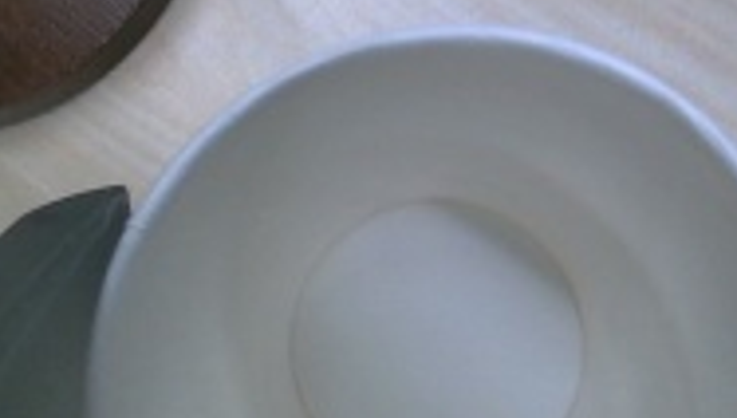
**Question:** does the spot at column 581, row 1 exceed 89 millimeters in distance from the camera
True or false?
**Answer:** true

**Question:** From the camera, how far is the spot at column 498, row 238, in millimetres?
**Answer:** 153

**Question:** Camera distance of the single white paper cup at column 463, row 360, in millimetres?
**Answer:** 152

**Question:** Depth reading at the spot at column 683, row 29, in millimetres?
**Answer:** 160

**Question:** The spot at column 447, row 321 — depth, in millimetres?
**Answer:** 153

**Question:** Along the viewing direction, how far away is the spot at column 640, row 49, in millimetres?
**Answer:** 161

